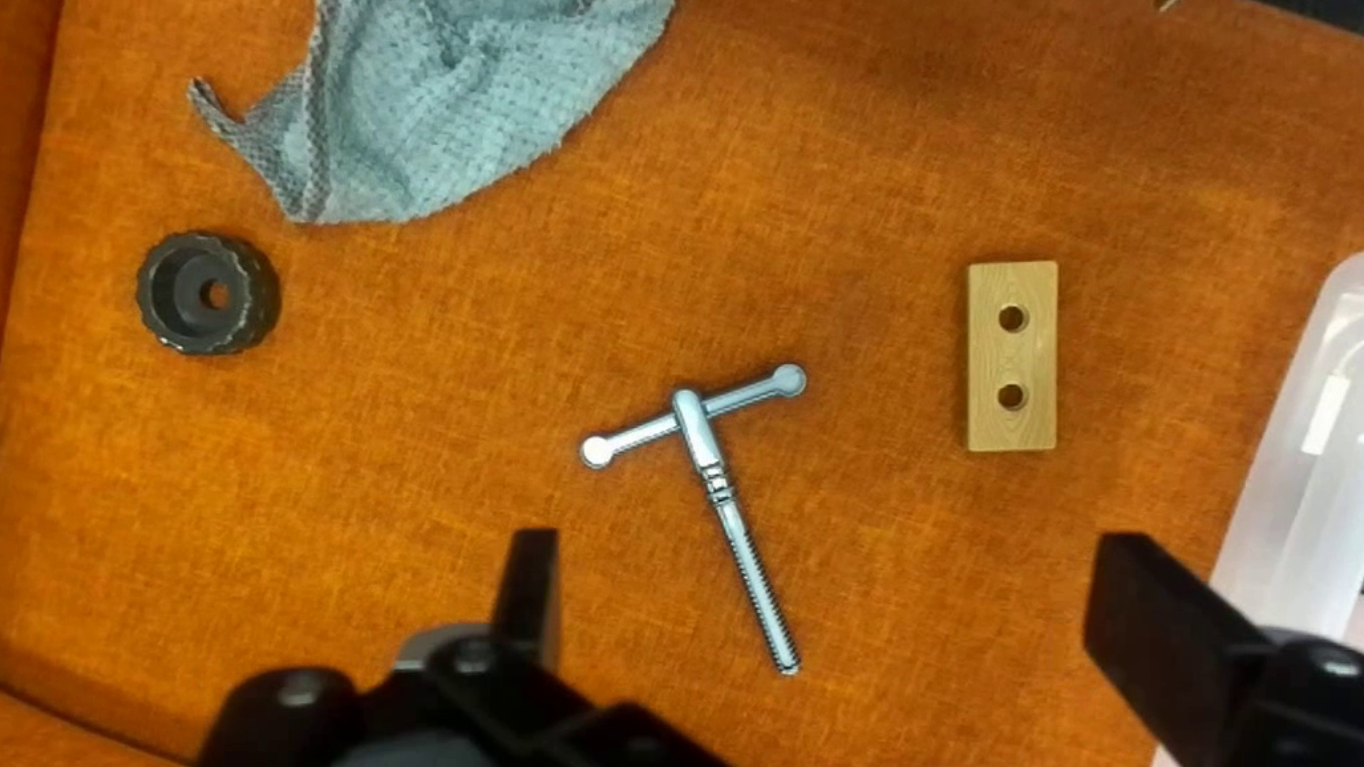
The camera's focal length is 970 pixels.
Any wooden block in view? Answer: Yes
Locate the dark round knob and estimate the distance from the camera (millimeters). Don't guess: give missing if it isn't shown. Answer: <185, 289>, 499 mm
